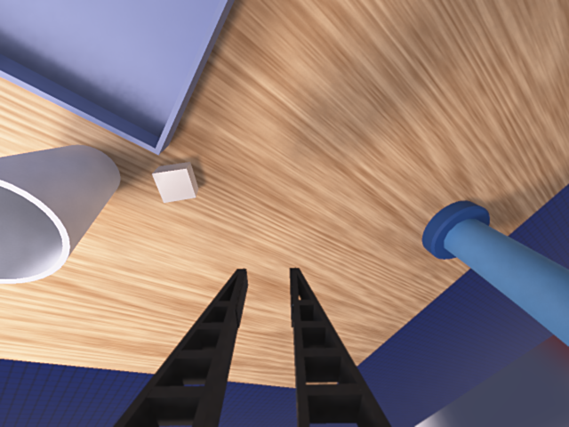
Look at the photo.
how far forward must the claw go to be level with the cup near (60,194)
1.8 centimetres

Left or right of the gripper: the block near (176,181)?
left

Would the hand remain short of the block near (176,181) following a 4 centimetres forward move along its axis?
yes

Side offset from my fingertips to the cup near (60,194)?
left by 11.5 centimetres

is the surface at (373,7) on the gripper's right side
yes

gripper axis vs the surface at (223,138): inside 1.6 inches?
no

